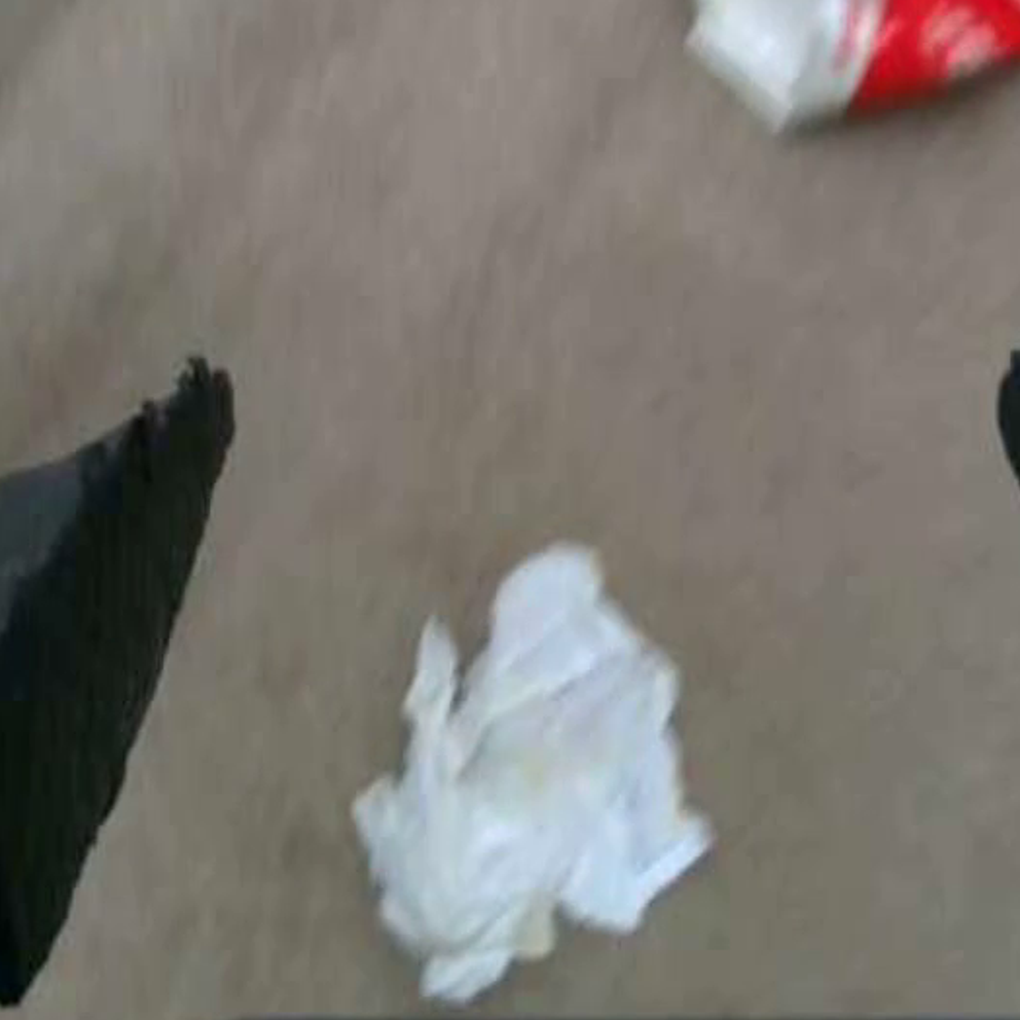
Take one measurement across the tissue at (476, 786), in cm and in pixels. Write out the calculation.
Physical size ≈ 11.4 cm
Opposite edges: (358, 838), (678, 700)
Size in pixels = sqrt((678 - 358)^2 + (838 - 700)^2) = 348 px
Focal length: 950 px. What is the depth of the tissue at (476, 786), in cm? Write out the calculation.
Depth = focal length * physical size / size in pixels = 950 * 11.4 / 348 = 31.1 cm
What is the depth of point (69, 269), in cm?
48.8
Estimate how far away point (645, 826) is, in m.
0.299
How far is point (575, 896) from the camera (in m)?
0.293
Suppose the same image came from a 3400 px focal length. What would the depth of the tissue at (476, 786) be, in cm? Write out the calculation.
Depth = focal length * physical size / size in pixels = 3400 * 11.4 / 348 = 111.4 cm
